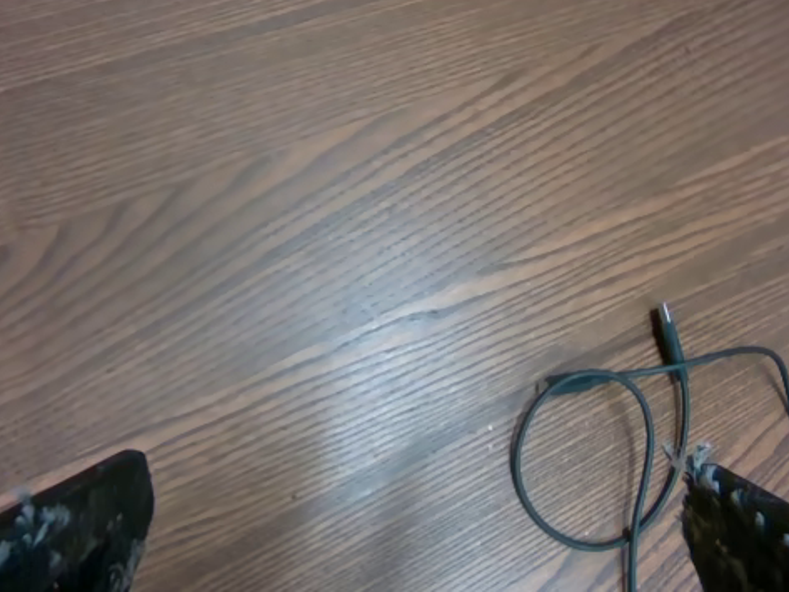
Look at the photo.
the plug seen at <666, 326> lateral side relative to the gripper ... right
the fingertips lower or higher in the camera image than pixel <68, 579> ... higher
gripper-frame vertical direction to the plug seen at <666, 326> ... down
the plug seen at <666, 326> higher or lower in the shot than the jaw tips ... higher
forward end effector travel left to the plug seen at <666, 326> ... 22.8cm
